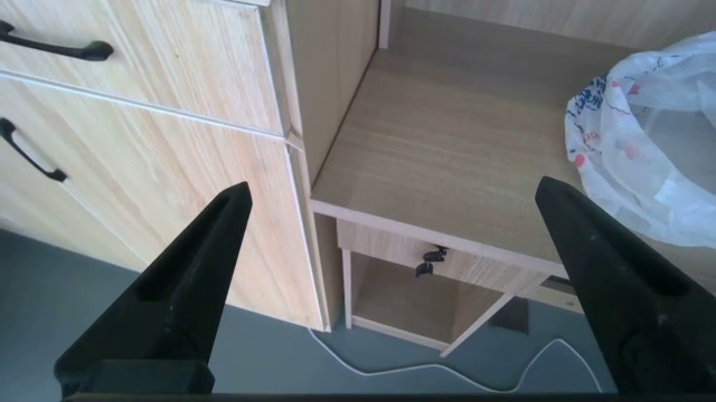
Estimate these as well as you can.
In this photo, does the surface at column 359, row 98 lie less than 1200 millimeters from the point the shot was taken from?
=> Yes
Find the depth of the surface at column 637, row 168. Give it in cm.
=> Around 42.4 centimeters
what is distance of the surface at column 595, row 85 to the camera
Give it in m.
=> Around 0.504 meters
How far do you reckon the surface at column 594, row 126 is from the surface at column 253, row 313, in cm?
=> Around 94.0 centimeters
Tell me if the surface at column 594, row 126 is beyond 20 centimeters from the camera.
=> Yes
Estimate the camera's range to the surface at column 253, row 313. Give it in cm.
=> Around 105.6 centimeters
